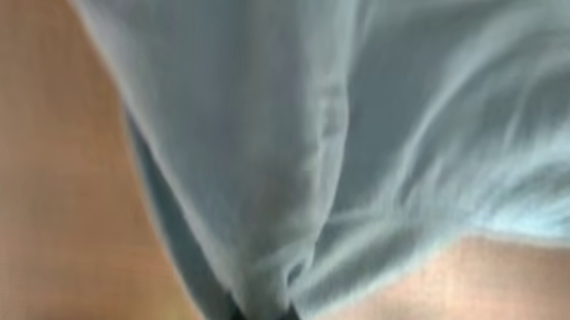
The depth at the surface at 428,91 is 26cm.
A string stretched from the surface at 57,259 to the surface at 551,65 would measure 30cm.
The surface at 519,45 lies at roughly 27cm from the camera.
Of the pair the surface at 57,259 and the surface at 14,44, the one farther out is the surface at 57,259.
From the lens, the surface at 326,139 is about 24cm away.
In the real scene, the surface at 14,44 and the surface at 519,45 are separated by 26cm, point to point.
